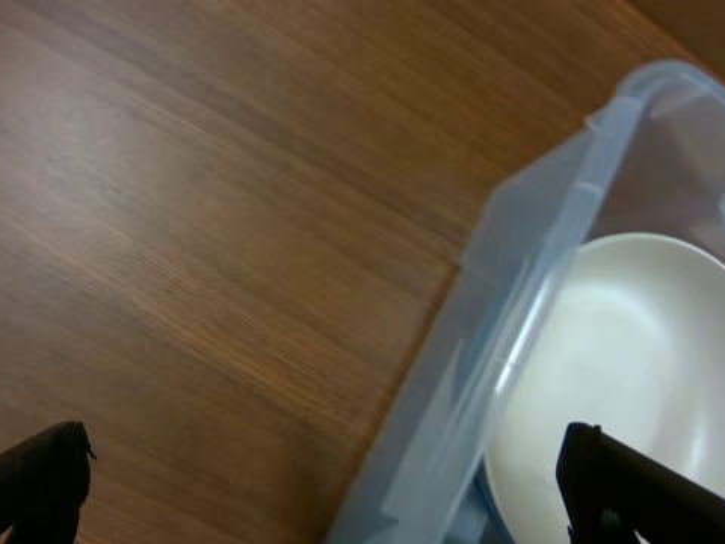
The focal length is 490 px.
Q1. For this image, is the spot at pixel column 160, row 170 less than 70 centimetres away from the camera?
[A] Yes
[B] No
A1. A

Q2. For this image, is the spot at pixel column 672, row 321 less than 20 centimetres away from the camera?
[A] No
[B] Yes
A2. A

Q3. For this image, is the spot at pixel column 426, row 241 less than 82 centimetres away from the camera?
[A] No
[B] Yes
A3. B

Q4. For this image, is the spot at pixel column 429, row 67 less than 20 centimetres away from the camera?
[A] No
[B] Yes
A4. A

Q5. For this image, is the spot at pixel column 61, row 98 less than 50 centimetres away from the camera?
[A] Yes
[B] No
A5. A

